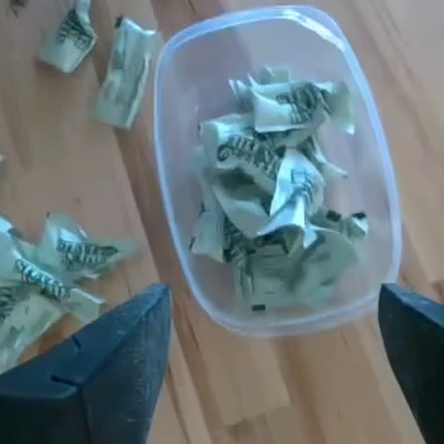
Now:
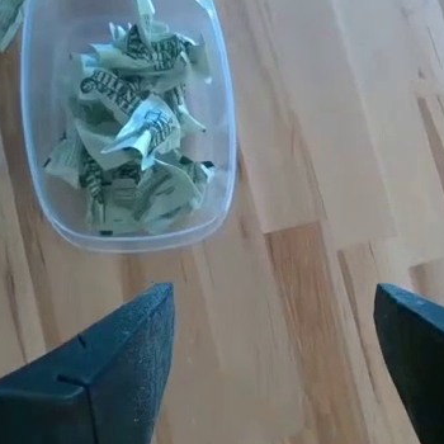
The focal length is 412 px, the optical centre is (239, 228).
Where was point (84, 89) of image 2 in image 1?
[220, 157]
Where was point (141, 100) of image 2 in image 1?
[280, 159]
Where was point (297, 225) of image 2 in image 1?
out of view
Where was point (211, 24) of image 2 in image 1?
[344, 60]
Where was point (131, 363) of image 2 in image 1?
on the gripper
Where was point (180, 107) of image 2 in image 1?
[317, 155]
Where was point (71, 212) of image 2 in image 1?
[219, 289]
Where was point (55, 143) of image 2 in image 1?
[196, 219]
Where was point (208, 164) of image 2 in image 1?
[360, 215]
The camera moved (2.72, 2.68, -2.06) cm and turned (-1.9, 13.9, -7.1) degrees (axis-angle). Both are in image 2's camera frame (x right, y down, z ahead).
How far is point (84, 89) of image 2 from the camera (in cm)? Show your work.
Same point in image 1: (220, 157)
Lens distortion: small
Corrected for the turn = (220, 157) rotated by (1.9, -13.9, 7.1) degrees = (127, 131)
Shift in x = 127 - 84 = 43 px
Pixels from centre = 127 - 239 = -112 px
Depth = (focal length * move right - pixels from centre * move ahead) / shift = (412 * 2.72 - (-112) * (-2.06)) / 43 = (1120.64 - 230.72) / 43 = 889.92 / 43 = 20.7 cm
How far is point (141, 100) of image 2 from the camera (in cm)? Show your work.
Same point in image 1: (280, 159)
Lens distortion: small
Corrected for the turn = (280, 159) rotated by (1.9, -13.9, 7.1) degrees = (189, 144)
Shift in x = 189 - 141 = 48 px
Pixels from centre = 189 - 239 = -50 px
Depth = (focal length * move right - pixels from centre * move ahead) / shift = (412 * 2.72 - (-50) * (-2.06)) / 48 = (1120.64 - 103) / 48 = 1017.64 / 48 = 21.2 cm
